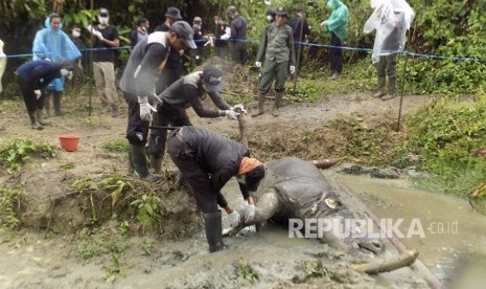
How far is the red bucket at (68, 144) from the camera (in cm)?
694.9
